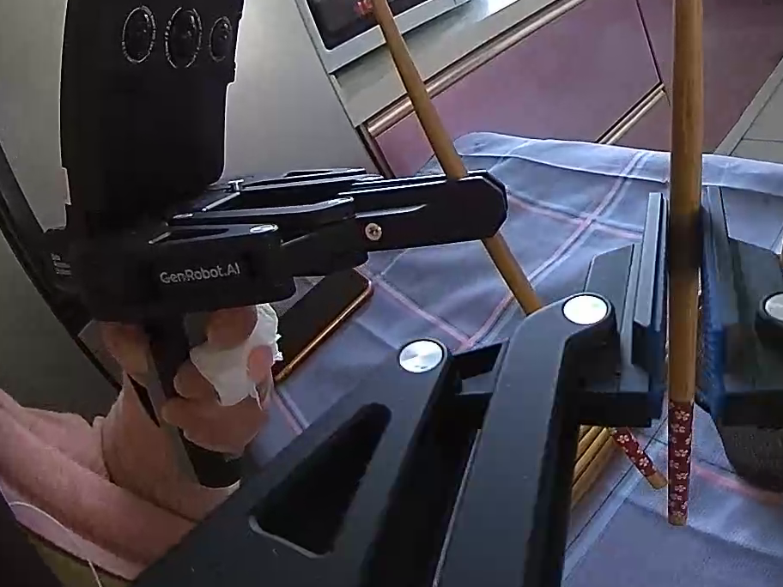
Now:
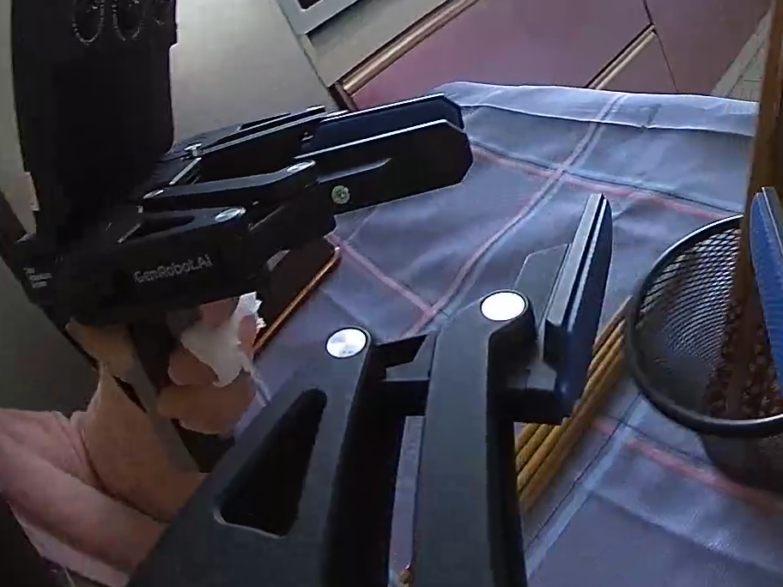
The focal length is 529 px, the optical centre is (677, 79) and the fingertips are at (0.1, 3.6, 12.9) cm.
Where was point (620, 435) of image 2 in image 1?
[652, 450]
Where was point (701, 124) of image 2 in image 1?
[720, 181]
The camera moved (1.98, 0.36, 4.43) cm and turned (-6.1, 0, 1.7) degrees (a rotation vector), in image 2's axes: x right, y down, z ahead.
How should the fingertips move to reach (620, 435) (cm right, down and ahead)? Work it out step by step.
In image 1: (652, 450)
Lens distortion: too large to triangulate
Depth by eye ≈ 21.8 cm
Right of the camera ≈ -2.8 cm
Down from the camera ≈ 17.7 cm
From the fingertips = (right, down, depth) − fingertips = (-2.8, 17.7, 21.8) − (0.1, 3.6, 12.9) = (-2.9, 14.1, 8.9) cm
Between the fingers? no
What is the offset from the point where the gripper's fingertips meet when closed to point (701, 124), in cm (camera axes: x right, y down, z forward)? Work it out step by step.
In image 1: (720, 181)
Lens distortion: small
Corrected for the turn = (720, 181) rotated by (6.1, 0, -1.7) degrees = (722, 122)
Parallax in x = 722 − 701 = 21 px
Pixels from centre = 722 − 677 = 45 px
Depth = (focal length × move right − pixels from centre × move ahead) / parallax = (529 × 1.98 − 45 × 4.43) / 21 = (1047.42 − 199.35) / 21 = 848.07 / 21 = 40.4 cm
Right of the camera = (x − centre x) × depth / focal length = (701 − 677) × 40.4 / 529 = 1.8 cm
Down from the camera = (y − centre y) × depth / focal length = (124 − 79) × 40.4 / 529 = 3.4 cm
From the fingertips = (right, down, depth) − fingertips = (1.8, 3.4, 40.4) − (0.1, 3.6, 12.9) = (1.7, -0.2, 27.5) cm
Between the fingers? no
